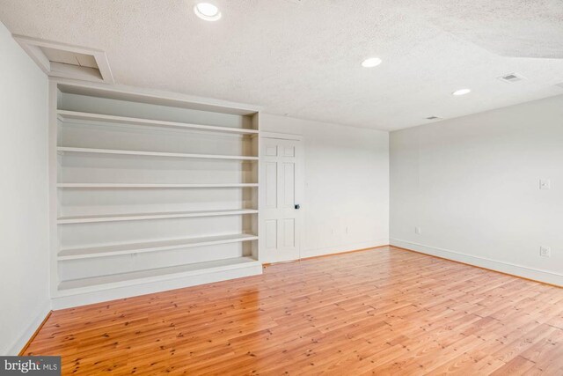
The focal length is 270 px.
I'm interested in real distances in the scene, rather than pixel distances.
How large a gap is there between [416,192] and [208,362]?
4.78 metres

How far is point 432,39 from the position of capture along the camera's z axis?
2109 millimetres

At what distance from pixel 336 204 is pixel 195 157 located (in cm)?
283

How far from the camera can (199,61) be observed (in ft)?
8.36

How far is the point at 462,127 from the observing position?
4609 mm

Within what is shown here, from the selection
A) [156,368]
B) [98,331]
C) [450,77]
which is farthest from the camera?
[450,77]

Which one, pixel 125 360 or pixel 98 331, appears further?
pixel 98 331

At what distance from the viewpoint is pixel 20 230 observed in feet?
7.14

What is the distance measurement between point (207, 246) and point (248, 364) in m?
2.15

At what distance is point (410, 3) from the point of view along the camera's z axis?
168 cm

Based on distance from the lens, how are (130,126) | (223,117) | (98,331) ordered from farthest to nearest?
(223,117), (130,126), (98,331)

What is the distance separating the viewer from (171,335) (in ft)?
7.89

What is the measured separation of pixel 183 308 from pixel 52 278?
54.4 inches

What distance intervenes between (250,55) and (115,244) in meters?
2.77

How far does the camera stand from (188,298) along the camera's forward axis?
10.4 feet

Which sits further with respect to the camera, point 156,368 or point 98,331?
point 98,331

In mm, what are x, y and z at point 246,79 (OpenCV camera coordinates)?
(-383, -1192, 2992)

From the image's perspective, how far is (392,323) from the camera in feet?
8.50

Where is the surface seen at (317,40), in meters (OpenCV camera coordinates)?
(0.28, -1.17, 2.14)

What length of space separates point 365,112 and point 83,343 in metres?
4.41

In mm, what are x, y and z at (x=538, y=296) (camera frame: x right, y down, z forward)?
(3076, 1293, 3246)

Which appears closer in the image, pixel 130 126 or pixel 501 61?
pixel 501 61

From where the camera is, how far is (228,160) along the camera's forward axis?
413 centimetres
